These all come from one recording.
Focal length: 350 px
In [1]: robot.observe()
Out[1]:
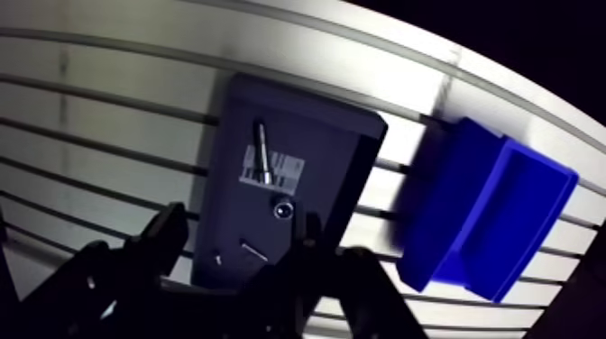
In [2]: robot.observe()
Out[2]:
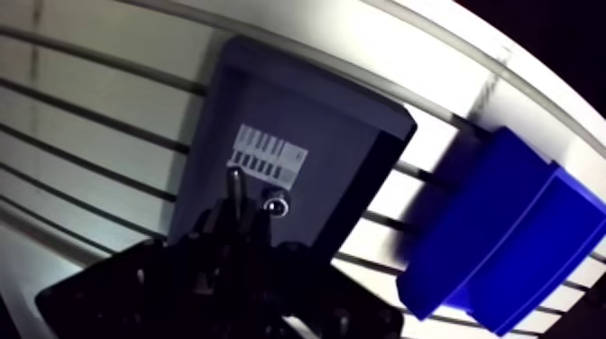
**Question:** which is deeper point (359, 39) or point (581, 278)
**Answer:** point (581, 278)

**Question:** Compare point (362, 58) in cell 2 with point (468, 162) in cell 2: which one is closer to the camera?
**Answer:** point (362, 58) in cell 2

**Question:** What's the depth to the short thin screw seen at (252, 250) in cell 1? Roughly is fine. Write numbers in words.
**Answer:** thirty-three centimetres

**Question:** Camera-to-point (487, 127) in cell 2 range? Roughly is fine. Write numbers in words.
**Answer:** twenty-three centimetres

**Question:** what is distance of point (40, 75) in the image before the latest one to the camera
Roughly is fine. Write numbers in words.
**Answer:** twenty-six centimetres

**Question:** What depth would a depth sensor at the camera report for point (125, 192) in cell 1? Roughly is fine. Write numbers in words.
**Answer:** thirty-one centimetres

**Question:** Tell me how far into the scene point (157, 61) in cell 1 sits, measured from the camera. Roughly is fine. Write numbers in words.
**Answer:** twenty-six centimetres

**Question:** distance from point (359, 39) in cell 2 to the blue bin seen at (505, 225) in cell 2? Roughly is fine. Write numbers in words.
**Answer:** fifteen centimetres

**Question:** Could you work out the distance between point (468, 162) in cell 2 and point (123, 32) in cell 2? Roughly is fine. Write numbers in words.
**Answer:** twenty-seven centimetres

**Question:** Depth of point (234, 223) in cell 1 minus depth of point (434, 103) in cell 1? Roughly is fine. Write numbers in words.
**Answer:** four centimetres

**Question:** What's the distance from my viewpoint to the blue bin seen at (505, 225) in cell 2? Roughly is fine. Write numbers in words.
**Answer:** nineteen centimetres

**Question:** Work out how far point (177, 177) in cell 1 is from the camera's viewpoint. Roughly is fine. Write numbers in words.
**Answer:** thirty-one centimetres

